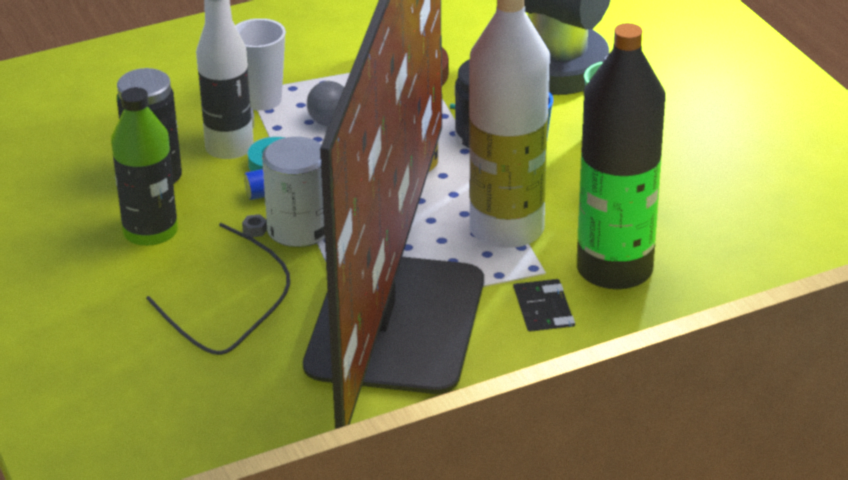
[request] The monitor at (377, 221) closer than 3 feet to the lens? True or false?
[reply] False.
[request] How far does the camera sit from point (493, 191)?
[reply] 7.3 feet.
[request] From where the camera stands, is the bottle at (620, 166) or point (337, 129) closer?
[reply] Point (337, 129).
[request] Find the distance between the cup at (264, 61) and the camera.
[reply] 8.1 feet.
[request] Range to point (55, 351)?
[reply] 7.0 feet.
